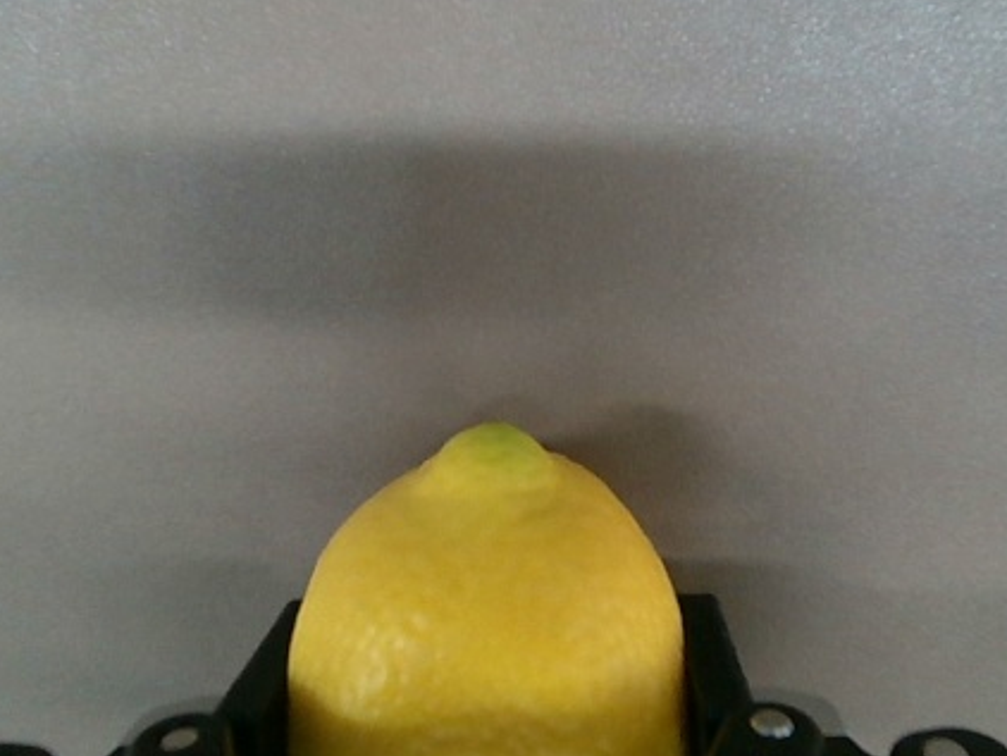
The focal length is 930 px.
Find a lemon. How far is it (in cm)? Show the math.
Pixel: (490, 633)
Edges: (292, 646), (681, 646)
Span in the image = 681 − 292 = 389 px
True span ≈ 5.5 cm
Depth = focal length × true span / span in the image = 930 × 5.5 / 389 = 13.1 cm
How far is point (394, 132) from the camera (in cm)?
15.9
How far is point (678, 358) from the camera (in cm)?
16.0
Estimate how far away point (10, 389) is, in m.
0.178
